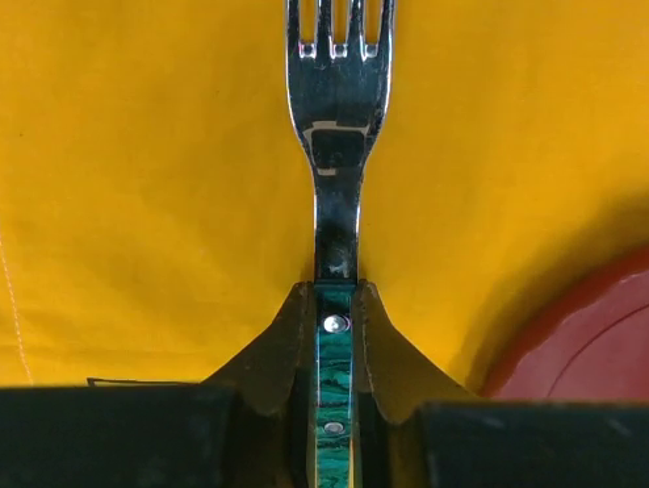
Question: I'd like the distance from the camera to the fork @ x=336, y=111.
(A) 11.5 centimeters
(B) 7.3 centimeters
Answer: (A)

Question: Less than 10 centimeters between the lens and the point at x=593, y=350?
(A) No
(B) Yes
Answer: (A)

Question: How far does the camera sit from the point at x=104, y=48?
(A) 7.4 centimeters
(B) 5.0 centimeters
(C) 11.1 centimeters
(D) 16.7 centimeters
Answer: (C)

